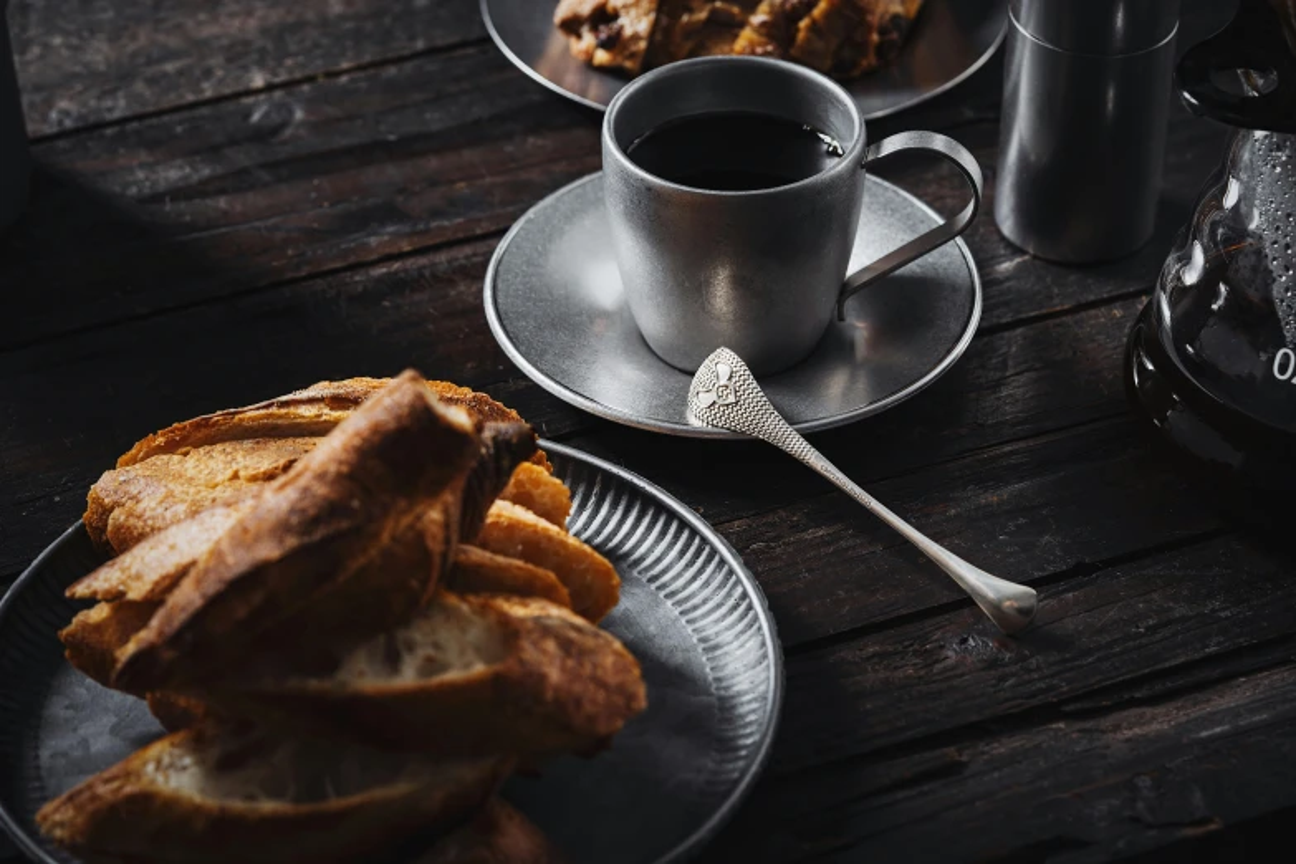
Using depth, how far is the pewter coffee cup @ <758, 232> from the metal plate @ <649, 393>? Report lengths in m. 0.061 m.
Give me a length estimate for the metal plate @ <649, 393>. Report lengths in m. 0.147 m.
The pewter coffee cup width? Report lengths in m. 0.093 m.
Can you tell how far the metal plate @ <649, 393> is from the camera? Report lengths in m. 0.672 m.
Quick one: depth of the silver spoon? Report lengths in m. 0.645 m.
